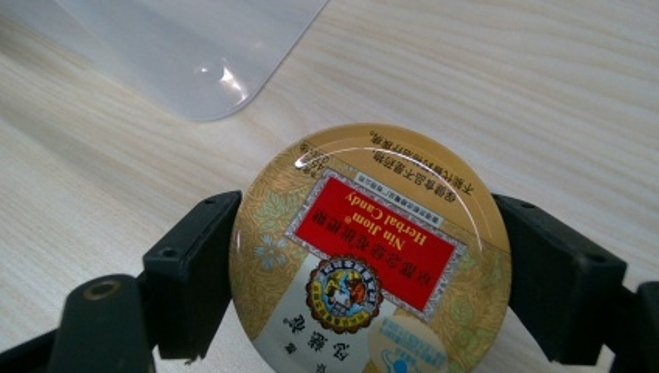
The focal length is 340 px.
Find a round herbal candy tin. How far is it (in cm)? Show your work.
Position in the image: (369, 264)
Opposite edges: (232, 247), (509, 247)
Size in pixels = 509 - 232 = 277 px
Real size: about 6.6 cm
Depth = focal length * real size / size in pixels = 340 * 6.6 / 277 = 8.1 cm
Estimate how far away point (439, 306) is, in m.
0.076
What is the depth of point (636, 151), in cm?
14.5
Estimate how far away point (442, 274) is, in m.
0.077
